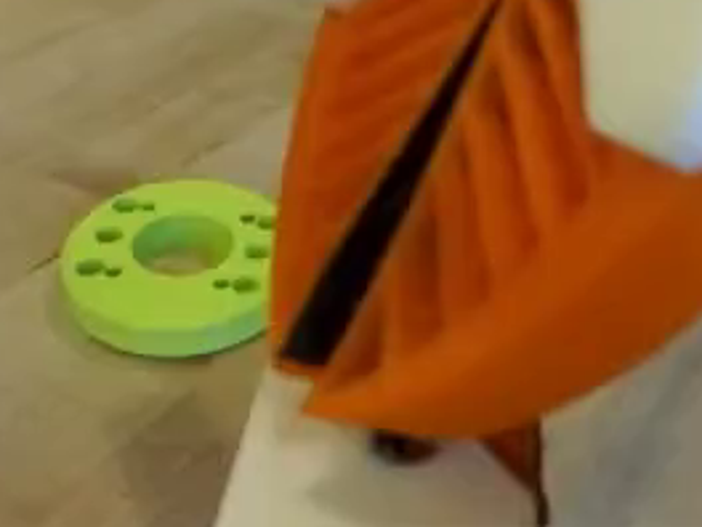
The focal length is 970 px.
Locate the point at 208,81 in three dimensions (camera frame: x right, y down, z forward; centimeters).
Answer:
(-7.4, -9.7, 53.1)

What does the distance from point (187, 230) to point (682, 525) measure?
0.227 metres

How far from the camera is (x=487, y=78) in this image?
0.132m

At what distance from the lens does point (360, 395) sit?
0.407 ft

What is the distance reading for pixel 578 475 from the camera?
343mm

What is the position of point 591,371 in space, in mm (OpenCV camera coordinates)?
(31, 14, 123)

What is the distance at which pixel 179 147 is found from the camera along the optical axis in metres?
0.484

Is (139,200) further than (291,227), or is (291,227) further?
(139,200)

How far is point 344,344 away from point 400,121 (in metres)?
0.037

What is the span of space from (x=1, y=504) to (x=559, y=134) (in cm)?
27.0

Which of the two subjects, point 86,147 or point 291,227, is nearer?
point 291,227

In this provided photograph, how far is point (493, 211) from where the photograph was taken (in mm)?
124

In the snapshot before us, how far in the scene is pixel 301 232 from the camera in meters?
0.159

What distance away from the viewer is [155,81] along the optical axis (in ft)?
1.733

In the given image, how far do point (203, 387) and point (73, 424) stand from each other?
0.044m

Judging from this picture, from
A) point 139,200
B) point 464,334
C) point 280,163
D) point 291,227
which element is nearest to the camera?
point 464,334

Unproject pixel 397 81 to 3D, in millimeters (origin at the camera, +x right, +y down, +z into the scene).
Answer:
(7, -29, 153)

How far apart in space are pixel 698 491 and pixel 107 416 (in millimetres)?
210

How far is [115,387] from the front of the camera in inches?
14.64

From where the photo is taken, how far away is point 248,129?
0.500m

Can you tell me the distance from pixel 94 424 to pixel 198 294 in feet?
0.187

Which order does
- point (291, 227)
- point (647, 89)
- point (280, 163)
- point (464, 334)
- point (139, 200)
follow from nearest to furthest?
1. point (647, 89)
2. point (464, 334)
3. point (291, 227)
4. point (139, 200)
5. point (280, 163)

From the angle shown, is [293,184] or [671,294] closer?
[671,294]
